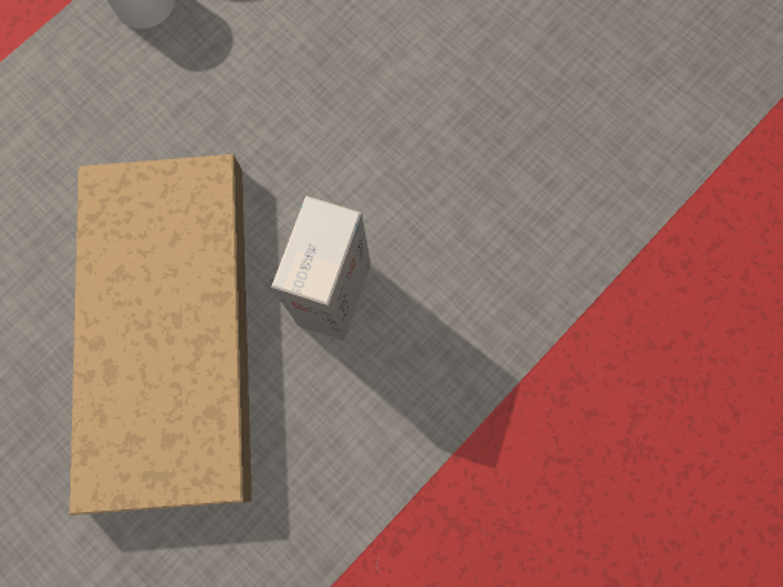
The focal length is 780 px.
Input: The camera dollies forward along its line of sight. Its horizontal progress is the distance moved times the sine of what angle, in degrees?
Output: Roughly 14 deg.
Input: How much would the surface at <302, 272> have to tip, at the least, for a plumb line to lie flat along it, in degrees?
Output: Roughly 90 deg.
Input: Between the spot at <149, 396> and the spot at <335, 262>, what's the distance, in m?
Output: Roughly 0.107 m.
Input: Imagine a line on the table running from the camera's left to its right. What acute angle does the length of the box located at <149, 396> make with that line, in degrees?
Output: Roughly 86 deg.
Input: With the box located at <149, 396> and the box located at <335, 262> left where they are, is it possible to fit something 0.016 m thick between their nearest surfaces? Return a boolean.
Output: True
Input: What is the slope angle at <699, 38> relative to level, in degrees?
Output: Roughly 0 deg.
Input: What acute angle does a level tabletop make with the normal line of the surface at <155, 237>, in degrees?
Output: Roughly 90 deg.
